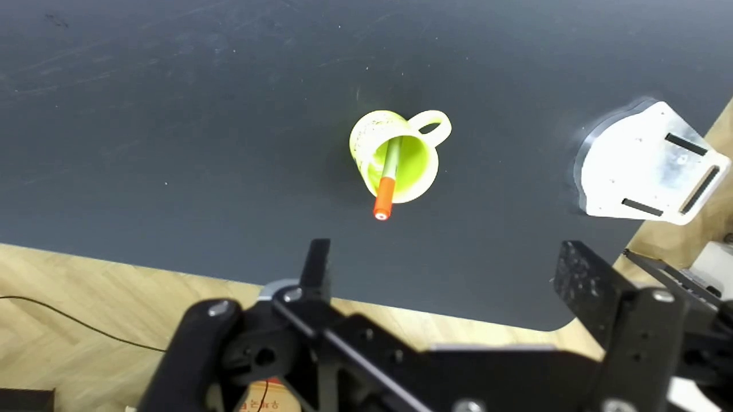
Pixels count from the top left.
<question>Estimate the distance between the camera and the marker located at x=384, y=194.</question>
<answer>approx. 459 mm</answer>
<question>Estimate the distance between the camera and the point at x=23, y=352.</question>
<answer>approx. 1394 mm</answer>
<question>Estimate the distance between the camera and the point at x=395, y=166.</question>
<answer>approx. 485 mm</answer>
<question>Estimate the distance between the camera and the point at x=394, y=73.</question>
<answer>approx. 513 mm</answer>
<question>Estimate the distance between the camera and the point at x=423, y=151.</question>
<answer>approx. 489 mm</answer>
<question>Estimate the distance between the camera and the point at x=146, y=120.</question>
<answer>approx. 476 mm</answer>
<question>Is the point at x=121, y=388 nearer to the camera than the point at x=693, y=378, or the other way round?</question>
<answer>the point at x=693, y=378</answer>
